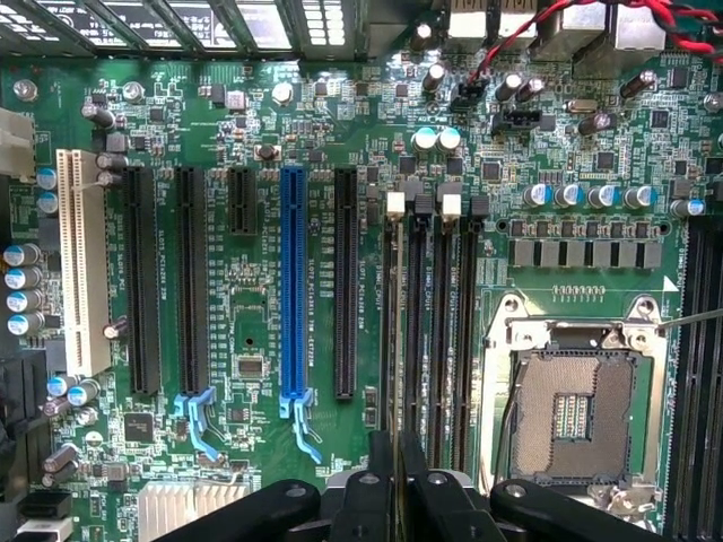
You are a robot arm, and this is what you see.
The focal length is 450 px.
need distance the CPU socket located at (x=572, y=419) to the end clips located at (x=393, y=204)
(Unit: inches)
4.7 in
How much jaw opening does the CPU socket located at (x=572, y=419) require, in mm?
49 mm
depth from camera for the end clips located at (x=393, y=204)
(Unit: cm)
16.1 cm
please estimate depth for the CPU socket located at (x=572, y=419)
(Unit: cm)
18.7 cm
